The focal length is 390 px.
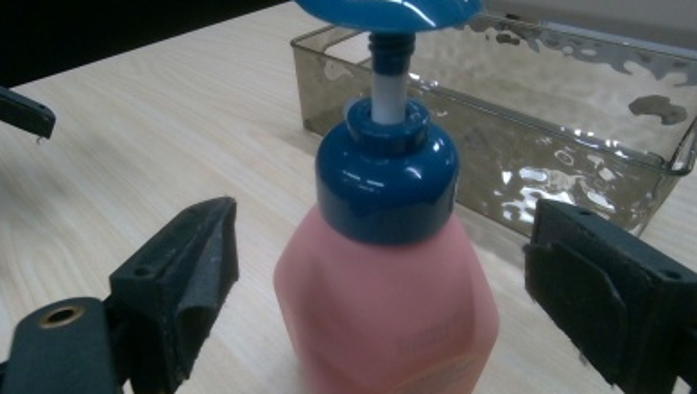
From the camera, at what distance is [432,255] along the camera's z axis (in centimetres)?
10.4

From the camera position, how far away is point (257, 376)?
18.8cm

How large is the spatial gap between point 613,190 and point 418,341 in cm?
14.6

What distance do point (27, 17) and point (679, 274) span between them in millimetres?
1058

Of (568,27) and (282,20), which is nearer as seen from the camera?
(282,20)

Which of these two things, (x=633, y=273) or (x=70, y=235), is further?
(x=70, y=235)

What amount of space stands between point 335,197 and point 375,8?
0.044 metres

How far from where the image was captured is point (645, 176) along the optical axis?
17.8 cm

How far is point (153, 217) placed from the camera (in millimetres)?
270

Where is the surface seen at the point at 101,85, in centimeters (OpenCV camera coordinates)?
(-27.4, -12.4, 42.5)

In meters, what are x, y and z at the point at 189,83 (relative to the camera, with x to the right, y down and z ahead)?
(-0.175, -0.125, 0.423)

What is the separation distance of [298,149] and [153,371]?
268mm

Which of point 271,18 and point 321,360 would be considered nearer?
point 321,360

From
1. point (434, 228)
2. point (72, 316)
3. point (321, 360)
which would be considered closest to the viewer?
point (72, 316)

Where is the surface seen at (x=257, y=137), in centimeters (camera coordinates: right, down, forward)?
(-8.0, -5.3, 34.1)

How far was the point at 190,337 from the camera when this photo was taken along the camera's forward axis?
73 millimetres

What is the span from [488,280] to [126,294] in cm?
20.3

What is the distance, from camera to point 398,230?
0.096 meters

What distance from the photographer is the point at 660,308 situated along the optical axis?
6.4 centimetres

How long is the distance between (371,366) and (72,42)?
3.420ft

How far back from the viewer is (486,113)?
214 millimetres

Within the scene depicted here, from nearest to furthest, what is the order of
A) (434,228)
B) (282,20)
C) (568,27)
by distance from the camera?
(434,228), (282,20), (568,27)

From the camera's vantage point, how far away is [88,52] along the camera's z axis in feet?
2.907
